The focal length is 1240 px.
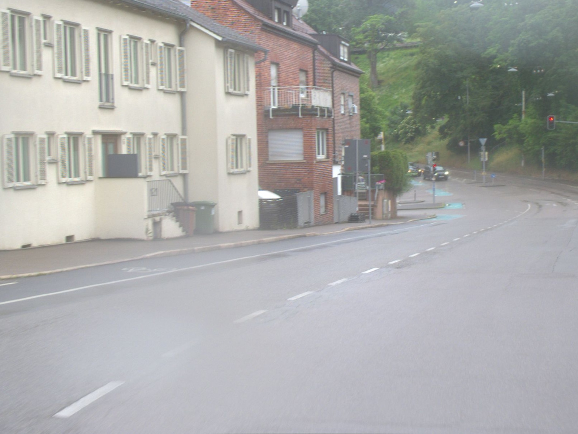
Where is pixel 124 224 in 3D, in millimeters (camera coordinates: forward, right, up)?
(33596, -4451, -206)

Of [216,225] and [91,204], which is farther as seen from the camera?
[216,225]

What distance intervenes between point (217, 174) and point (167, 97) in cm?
354

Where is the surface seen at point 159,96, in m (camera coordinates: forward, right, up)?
(37.69, -3.94, 3.63)

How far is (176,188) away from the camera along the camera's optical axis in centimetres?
3906

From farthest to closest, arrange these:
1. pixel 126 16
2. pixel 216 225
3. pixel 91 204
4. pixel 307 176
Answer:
pixel 307 176, pixel 216 225, pixel 126 16, pixel 91 204

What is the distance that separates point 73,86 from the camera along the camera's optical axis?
104 feet

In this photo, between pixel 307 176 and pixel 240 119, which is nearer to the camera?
pixel 240 119

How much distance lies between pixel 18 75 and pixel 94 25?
458cm

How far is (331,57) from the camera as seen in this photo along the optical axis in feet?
217

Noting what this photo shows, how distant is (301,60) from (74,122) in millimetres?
25148

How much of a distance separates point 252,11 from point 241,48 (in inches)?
386

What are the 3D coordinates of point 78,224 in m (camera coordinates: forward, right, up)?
(31.84, -5.39, -0.18)

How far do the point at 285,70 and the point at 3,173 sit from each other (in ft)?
89.0

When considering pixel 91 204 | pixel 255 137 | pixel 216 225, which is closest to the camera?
pixel 91 204

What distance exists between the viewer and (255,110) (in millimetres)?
43537

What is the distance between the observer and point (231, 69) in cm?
4081

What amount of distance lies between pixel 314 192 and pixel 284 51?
7146 millimetres

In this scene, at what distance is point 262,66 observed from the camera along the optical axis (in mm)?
44410

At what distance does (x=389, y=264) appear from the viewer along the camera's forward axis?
23.8 metres

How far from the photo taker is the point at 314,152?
51.2 metres

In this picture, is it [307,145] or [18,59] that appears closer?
[18,59]

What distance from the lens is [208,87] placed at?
4048cm
